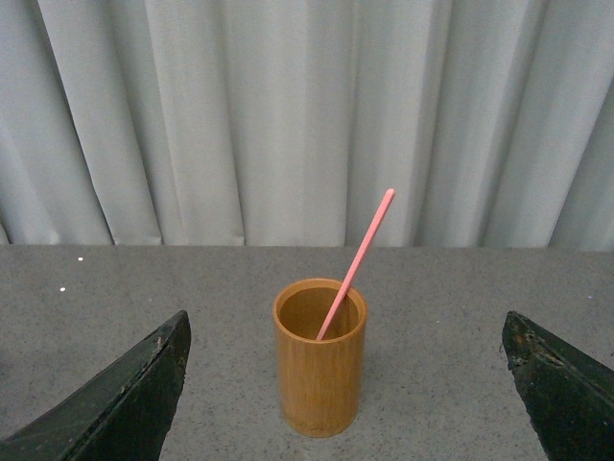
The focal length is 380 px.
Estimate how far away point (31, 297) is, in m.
0.534
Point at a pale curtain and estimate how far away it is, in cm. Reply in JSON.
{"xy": [193, 115], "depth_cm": 51.9}
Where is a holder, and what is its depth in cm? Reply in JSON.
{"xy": [318, 385], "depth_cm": 31.7}
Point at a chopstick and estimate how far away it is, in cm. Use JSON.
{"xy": [360, 254], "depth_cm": 33.4}
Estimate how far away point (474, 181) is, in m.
0.592
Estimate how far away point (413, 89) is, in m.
0.515
